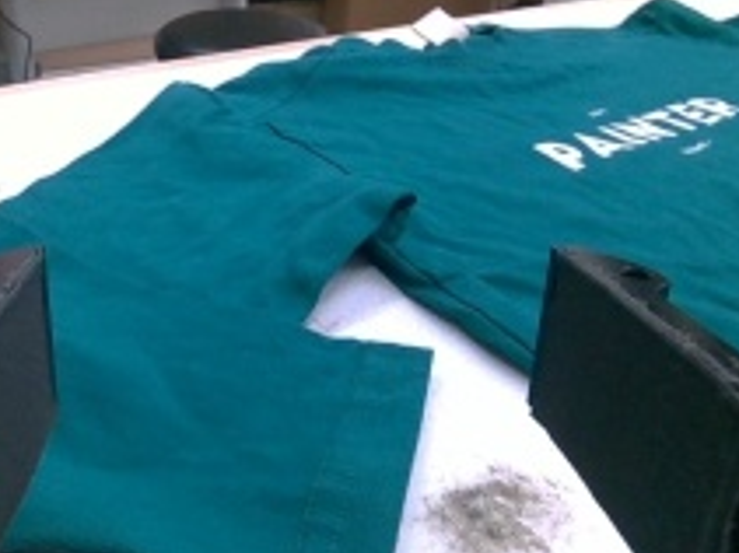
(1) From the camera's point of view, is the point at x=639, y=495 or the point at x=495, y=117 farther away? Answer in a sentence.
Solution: It would be the point at x=495, y=117.
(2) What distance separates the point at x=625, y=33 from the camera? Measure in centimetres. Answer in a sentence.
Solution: That's 55.5 centimeters.
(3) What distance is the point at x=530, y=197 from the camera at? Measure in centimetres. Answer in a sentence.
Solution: I'd say 30.7 centimeters.
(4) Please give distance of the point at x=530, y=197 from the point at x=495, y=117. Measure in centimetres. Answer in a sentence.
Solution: It's about 9.6 centimeters.
